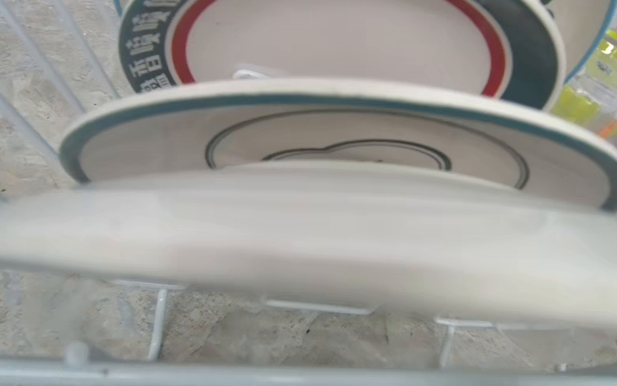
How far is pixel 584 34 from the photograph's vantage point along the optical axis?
0.159 metres

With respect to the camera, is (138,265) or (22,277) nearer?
(138,265)

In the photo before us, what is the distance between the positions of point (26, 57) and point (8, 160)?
0.080 metres

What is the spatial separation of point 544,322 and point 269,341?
161mm

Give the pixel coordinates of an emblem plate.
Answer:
(352, 145)

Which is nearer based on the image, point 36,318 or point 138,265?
point 138,265

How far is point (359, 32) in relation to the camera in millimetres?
128

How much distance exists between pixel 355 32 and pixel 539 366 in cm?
21.6

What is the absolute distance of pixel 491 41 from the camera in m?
0.122

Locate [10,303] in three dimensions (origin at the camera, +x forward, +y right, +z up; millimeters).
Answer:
(190, -133, -47)

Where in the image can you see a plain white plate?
(413, 255)

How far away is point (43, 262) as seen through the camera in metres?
0.070

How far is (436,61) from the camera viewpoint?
13.1 centimetres

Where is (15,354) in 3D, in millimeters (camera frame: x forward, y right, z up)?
(180, -124, -65)

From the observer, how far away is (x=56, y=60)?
274 millimetres

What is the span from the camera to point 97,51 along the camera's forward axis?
286 mm

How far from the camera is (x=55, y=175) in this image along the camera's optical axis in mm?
229
